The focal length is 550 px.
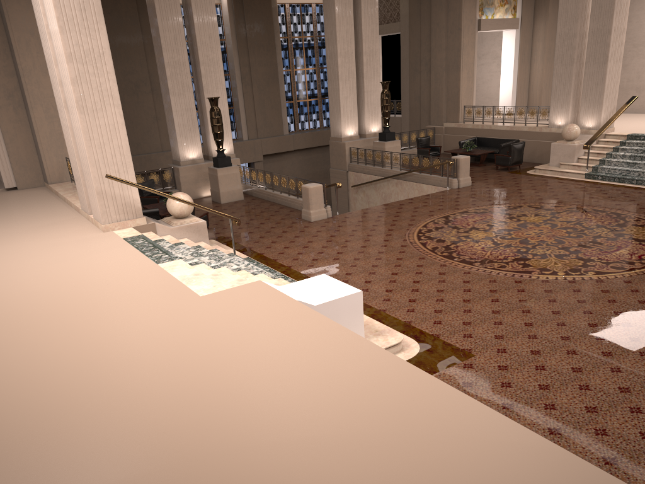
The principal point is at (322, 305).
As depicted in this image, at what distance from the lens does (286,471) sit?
3.43 meters

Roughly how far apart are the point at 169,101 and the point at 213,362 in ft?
42.6

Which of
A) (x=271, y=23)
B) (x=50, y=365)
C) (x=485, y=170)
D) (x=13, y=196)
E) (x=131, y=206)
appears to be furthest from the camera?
(x=271, y=23)

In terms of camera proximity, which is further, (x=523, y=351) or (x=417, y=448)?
(x=523, y=351)

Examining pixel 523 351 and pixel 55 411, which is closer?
pixel 55 411

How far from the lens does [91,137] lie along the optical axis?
8.90 metres

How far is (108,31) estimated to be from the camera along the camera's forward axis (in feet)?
66.1

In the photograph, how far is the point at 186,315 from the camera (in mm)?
5831

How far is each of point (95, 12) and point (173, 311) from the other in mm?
5464

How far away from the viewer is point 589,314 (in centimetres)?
742

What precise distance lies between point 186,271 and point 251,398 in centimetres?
337

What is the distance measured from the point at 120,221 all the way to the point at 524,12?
19.7 m

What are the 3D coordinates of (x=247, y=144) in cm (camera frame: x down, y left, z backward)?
(-698, 325, -2397)

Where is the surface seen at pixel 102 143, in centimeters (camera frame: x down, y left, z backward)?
(-264, 357, -902)

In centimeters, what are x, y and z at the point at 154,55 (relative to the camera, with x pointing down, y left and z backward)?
(-956, 645, -2124)

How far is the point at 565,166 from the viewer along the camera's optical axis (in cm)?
1608

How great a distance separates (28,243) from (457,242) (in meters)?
7.62

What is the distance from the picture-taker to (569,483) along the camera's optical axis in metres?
3.16

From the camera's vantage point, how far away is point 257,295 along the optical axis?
20.4ft

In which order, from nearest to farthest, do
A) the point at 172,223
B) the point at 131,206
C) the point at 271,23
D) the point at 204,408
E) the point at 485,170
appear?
the point at 204,408, the point at 131,206, the point at 172,223, the point at 485,170, the point at 271,23

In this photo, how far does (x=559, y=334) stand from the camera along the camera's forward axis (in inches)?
273

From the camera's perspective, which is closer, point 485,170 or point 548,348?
point 548,348

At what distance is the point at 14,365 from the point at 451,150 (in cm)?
1680
